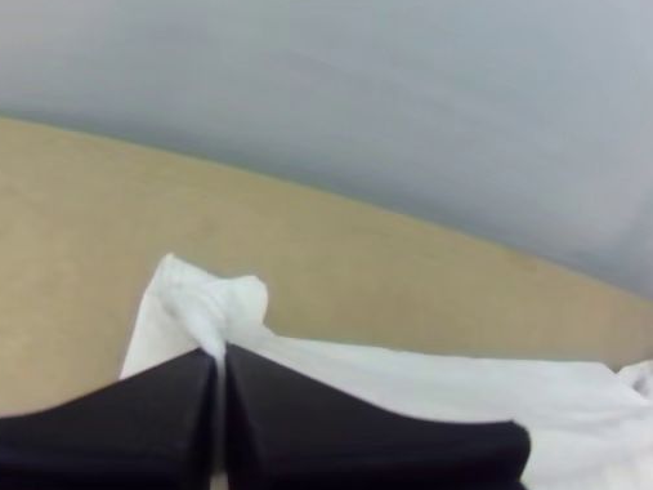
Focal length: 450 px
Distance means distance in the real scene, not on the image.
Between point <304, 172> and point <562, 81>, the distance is 24.3 cm.
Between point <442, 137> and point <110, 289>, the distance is 28.1 cm.
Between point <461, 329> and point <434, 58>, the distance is 19.8 cm.
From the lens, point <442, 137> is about 36.0 cm away.
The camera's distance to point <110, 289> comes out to 22.7 cm.
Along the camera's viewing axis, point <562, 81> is 32.7 cm out.
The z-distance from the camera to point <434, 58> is 30.9 cm.
